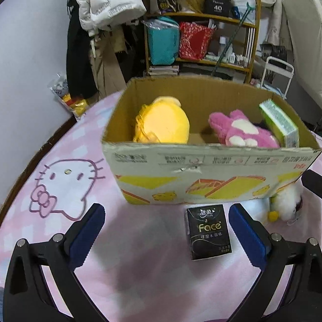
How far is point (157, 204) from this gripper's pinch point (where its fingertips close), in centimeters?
6.3

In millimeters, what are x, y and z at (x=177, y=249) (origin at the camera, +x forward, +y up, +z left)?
(158, -104, -19)

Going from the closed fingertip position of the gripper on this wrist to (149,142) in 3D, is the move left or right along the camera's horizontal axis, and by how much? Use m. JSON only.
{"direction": "left", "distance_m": 0.020}

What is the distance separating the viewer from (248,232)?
7.3 cm

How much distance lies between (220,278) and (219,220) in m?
0.07

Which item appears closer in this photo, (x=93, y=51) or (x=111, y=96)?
(x=111, y=96)

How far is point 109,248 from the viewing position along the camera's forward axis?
158 mm

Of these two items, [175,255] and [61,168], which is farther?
[61,168]

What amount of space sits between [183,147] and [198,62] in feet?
3.09

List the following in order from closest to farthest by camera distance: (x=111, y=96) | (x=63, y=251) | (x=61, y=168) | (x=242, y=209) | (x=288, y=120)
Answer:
1. (x=63, y=251)
2. (x=242, y=209)
3. (x=288, y=120)
4. (x=61, y=168)
5. (x=111, y=96)

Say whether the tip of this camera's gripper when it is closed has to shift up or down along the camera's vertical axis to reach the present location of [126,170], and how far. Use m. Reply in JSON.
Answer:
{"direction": "up", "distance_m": 0.027}

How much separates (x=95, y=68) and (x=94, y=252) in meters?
0.99

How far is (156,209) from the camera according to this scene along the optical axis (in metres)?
0.19

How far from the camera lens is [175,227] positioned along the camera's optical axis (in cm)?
17.5

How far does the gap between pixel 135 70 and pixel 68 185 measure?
102.0cm

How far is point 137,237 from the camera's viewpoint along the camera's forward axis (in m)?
0.17

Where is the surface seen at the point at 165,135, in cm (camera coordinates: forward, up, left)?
(19.5, 3.2, -0.6)

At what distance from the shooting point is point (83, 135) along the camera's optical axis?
31.5 centimetres

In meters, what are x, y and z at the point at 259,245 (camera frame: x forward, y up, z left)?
(0.059, -0.045, -0.051)

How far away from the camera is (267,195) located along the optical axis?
0.18m

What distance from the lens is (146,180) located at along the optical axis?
144mm

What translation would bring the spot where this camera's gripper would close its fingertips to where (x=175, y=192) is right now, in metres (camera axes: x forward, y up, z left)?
(0.032, 0.001, -0.011)

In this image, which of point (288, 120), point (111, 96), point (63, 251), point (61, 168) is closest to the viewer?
point (63, 251)

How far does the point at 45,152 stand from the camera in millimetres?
885

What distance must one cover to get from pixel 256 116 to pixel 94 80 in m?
0.96

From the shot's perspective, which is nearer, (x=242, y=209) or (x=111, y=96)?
(x=242, y=209)

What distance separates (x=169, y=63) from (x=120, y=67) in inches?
12.69
